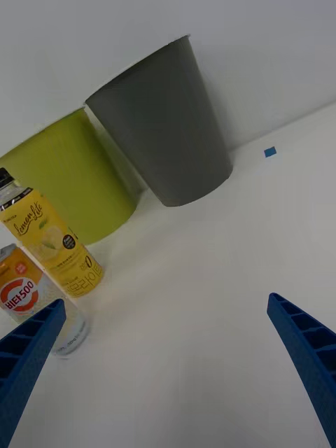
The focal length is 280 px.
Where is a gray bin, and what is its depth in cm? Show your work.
Location: (164, 114)
Endpoints: (134, 65), (213, 190)
Apparent size = sqrt((213 - 134)^2 + (190 - 65)^2) = 148 px
Actual size: about 22.8 cm
Distance from the camera = focal length * actual size / apparent size = 280 * 22.8 / 148 = 43.1 cm
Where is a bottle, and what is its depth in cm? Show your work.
Location: (33, 220)
Endpoints: (25, 247), (59, 217)
Apparent size = sqrt((59 - 25)^2 + (247 - 217)^2) = 45 px
Actual size: about 6.0 cm
Distance from the camera = focal length * actual size / apparent size = 280 * 6.0 / 45 = 37.3 cm
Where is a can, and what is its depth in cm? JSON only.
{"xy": [22, 288], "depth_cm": 27.8}
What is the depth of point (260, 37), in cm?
49.0
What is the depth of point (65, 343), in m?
0.304
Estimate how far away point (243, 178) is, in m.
0.457
